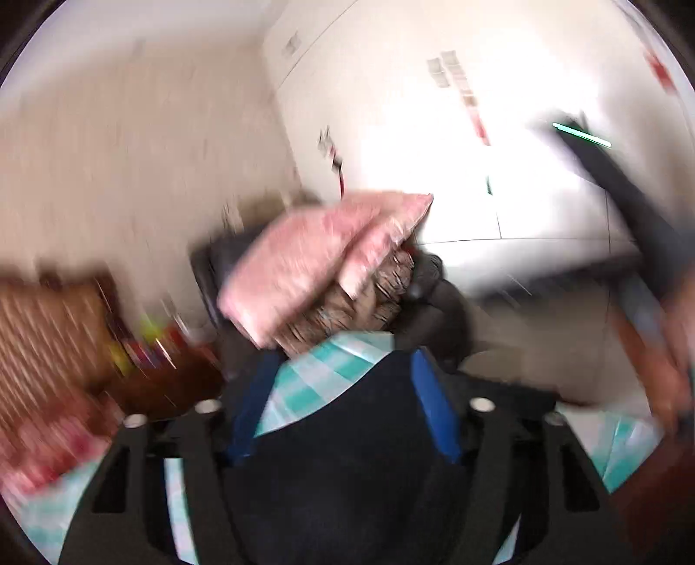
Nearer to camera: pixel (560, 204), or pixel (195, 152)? pixel (560, 204)
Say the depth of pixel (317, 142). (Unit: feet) about 4.4 feet
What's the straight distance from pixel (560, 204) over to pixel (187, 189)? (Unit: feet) about 5.5 feet
